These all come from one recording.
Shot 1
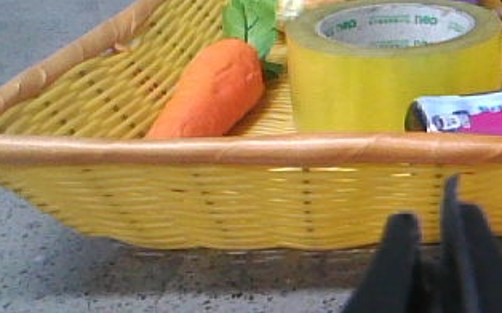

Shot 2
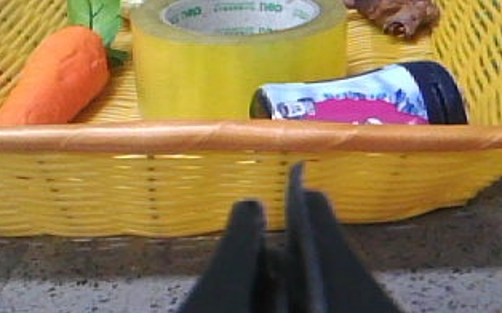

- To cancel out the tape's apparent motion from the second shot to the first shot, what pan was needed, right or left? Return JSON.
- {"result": "right"}
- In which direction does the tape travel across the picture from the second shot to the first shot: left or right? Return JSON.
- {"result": "right"}
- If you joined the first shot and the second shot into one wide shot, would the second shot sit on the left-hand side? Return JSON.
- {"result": "no"}
